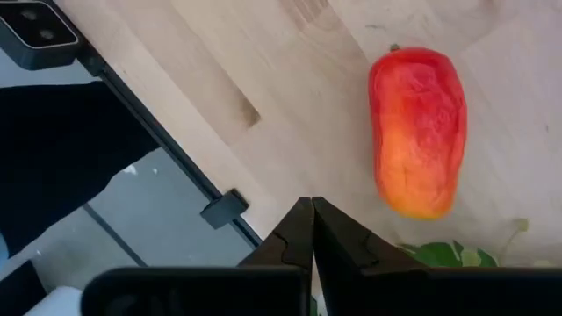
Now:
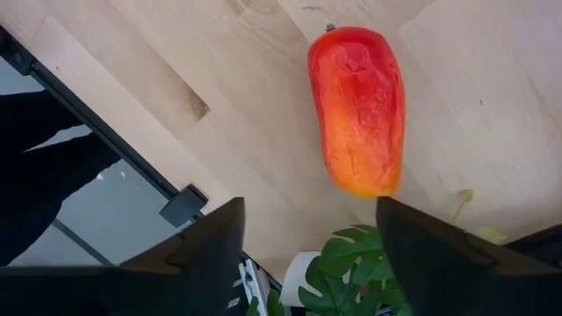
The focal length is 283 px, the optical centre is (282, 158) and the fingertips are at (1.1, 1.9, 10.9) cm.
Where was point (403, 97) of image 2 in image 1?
[465, 120]
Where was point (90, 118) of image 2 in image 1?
[147, 120]
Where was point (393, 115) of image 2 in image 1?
[454, 138]
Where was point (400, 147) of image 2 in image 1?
[458, 171]
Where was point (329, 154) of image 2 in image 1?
[383, 172]
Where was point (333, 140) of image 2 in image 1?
[389, 158]
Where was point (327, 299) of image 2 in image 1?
out of view
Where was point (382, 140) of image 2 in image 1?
[440, 161]
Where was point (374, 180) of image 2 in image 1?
[427, 201]
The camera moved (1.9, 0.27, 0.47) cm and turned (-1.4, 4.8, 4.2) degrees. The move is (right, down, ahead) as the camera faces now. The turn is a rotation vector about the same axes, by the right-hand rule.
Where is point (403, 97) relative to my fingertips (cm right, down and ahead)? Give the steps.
Match in image 1: (465, 120)
Lens distortion: small
Without the rotation = (465, 120) rotated by (1.4, -4.8, -4.2) degrees = (430, 103)
Shift in x = 430 − 403 = 27 px
Pixels from centre = 430 − 282 = 148 px
Depth = (focal length × move right − pixels from centre × move ahead) / shift = (283 × 1.9 − 148 × 0.47) / 27 = (537.7 − 69.56) / 27 = 468.14 / 27 = 17.3 cm
Right of the camera = (x − centre x) × depth / focal length = (403 − 282) × 17.3 / 283 = 7.4 cm
Down from the camera = (y − centre y) × depth / focal length = (97 − 158) × 17.3 / 283 = -3.7 cm
Offset = (right, down, depth) − fingertips = (7.4, -3.7, 17.3) − (1.1, 1.9, 10.9) = (6.3, -5.6, 6.4) cm
Between the fingers? no
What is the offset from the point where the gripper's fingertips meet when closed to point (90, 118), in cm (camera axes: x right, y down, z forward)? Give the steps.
Match in image 1: (147, 120)
Lens distortion: small
Without the rotation = (147, 120) rotated by (1.4, -4.8, -4.2) degrees = (113, 122)
Shift in x = 113 − 90 = 23 px
Pixels from centre = 113 − 282 = -169 px
Depth = (focal length × move right − pixels from centre × move ahead) / shift = (283 × 1.9 − (-169) × 0.47) / 23 = (537.7 − (-79.43)) / 23 = 617.13 / 23 = 26.8 cm
Right of the camera ≈ -18.4 cm
Down from the camera ≈ -3.8 cm
Offset = (right, down, depth) − fingertips = (-18.4, -3.8, 26.8) − (1.1, 1.9, 10.9) = (-19.5, -5.7, 15.9) cm
Between the fingers? no
